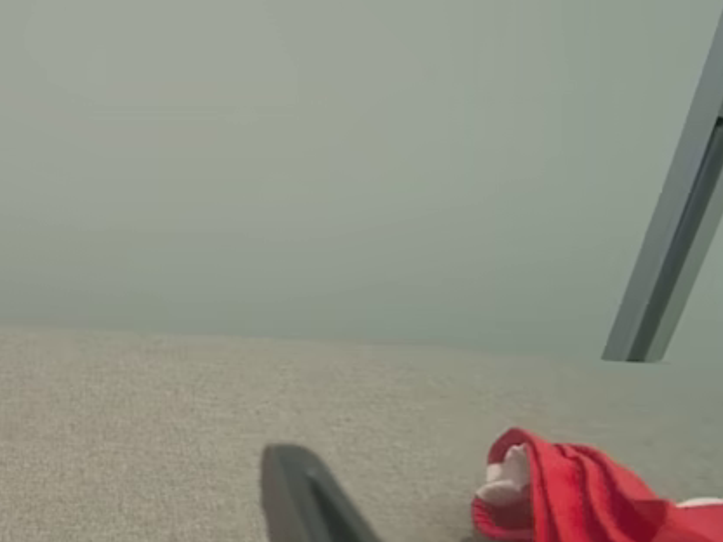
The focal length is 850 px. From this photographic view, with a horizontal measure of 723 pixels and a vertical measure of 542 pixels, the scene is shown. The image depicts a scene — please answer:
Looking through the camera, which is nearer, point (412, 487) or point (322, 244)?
point (412, 487)

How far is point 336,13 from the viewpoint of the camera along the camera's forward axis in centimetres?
75.6

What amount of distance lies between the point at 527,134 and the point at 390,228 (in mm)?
136

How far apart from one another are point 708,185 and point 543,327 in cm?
18.5

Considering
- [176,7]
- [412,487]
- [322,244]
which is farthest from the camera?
[322,244]

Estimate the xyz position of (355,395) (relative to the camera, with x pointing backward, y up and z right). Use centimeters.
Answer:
(-45.4, -6.3, -0.4)

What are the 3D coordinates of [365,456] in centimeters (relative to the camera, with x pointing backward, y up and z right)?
(-38.9, -8.1, 0.2)

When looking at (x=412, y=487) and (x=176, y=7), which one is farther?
(x=176, y=7)

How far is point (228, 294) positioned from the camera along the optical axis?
2.673ft

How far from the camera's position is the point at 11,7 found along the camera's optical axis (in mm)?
681

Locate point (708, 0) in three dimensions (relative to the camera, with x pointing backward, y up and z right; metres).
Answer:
(-0.837, 0.214, 0.269)

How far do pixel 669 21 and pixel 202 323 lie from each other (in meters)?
0.461

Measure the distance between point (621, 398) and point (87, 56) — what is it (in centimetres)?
48.1

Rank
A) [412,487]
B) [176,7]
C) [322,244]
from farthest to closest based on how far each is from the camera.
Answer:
[322,244] → [176,7] → [412,487]

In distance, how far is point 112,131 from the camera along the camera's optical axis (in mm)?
737

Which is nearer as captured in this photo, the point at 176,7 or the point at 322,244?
the point at 176,7

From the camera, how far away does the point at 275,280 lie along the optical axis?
821 millimetres

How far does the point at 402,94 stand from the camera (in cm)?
79.3

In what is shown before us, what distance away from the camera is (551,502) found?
28.2 cm

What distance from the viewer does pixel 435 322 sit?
874 mm

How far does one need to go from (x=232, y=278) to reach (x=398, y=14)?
25.7 centimetres

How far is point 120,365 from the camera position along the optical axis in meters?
0.441

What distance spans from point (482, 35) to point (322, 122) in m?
0.143
